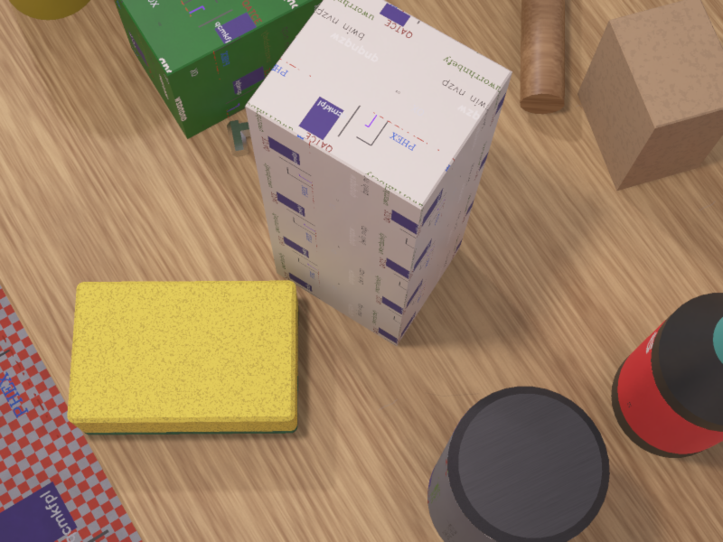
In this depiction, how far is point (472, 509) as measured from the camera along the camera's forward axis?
1.443 ft

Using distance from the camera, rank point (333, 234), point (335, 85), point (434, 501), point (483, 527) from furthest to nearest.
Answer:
point (434, 501) > point (333, 234) > point (483, 527) > point (335, 85)

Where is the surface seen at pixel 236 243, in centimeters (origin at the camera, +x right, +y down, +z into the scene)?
(-6.8, -1.5, 60.2)

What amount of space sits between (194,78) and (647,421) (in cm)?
28.3

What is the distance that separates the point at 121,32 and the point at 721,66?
0.333m

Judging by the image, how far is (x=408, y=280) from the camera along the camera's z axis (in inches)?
18.74

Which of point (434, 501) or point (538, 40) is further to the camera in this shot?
point (538, 40)

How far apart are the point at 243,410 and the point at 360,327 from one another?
0.281 feet

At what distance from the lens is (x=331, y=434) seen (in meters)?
0.570

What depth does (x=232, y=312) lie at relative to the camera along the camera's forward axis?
21.68 inches

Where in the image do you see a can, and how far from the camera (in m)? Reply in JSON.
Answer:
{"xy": [520, 471], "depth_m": 0.444}

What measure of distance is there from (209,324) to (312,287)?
2.41 inches

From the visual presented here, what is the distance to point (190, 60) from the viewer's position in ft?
1.808

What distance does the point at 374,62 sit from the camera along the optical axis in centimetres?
41.2

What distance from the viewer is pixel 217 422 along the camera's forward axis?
53.7cm

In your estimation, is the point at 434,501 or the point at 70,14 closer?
the point at 434,501

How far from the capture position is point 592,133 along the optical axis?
2.051 ft

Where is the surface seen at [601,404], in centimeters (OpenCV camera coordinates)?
(12.5, 7.0, 57.7)
